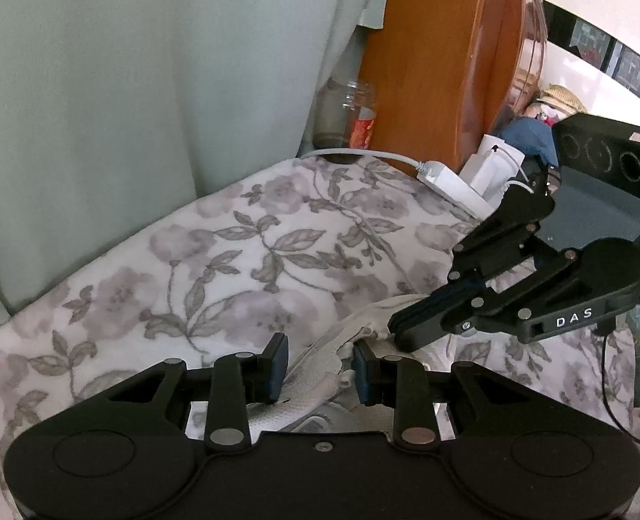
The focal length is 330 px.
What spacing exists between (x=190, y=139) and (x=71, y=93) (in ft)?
0.486

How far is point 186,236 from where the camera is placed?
29.5 cm

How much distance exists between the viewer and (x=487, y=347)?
0.846 feet

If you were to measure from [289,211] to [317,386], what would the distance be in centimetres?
24.1

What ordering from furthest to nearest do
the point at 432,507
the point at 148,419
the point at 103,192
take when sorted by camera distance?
the point at 103,192 → the point at 148,419 → the point at 432,507

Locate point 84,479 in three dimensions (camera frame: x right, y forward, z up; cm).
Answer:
(-4.2, 3.6, -3.8)

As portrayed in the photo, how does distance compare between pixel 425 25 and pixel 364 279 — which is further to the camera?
pixel 425 25

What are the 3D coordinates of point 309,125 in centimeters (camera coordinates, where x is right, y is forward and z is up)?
(-1.5, 41.5, 18.1)

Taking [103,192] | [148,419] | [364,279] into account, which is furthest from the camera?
[364,279]

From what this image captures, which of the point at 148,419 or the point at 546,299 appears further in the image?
the point at 546,299

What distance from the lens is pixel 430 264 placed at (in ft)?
1.062

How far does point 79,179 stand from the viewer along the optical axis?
19.6cm

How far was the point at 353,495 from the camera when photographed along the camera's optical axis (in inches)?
1.69

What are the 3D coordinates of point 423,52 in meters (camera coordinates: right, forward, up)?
(0.134, 0.351, 0.271)

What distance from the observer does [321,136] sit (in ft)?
1.403

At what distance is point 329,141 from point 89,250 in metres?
0.325

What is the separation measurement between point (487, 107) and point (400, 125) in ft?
0.559

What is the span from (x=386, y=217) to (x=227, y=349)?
0.232 metres

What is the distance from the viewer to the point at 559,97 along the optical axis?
1.024m

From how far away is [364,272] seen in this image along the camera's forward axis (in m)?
0.301

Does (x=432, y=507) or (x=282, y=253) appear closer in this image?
(x=432, y=507)

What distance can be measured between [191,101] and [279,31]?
4.22 inches

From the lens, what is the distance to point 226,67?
26.1 centimetres
